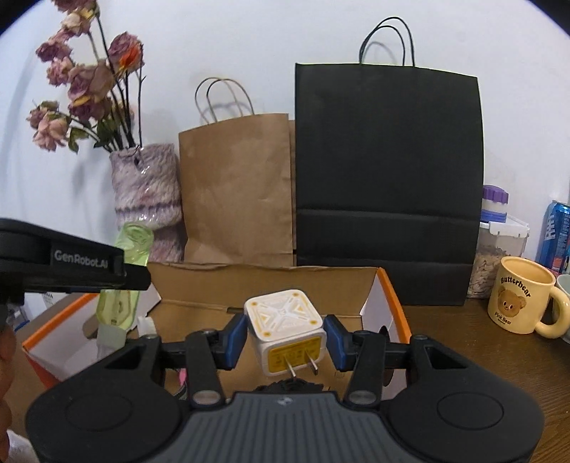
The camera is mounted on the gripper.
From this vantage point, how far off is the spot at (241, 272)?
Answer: Approximately 326 mm.
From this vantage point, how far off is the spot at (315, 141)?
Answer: Approximately 307 mm.
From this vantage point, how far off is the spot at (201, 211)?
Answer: Approximately 432 mm.
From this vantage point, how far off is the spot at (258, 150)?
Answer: Approximately 375 mm.
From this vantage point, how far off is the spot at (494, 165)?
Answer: Approximately 345 mm.
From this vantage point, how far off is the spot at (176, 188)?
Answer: Approximately 431 mm.
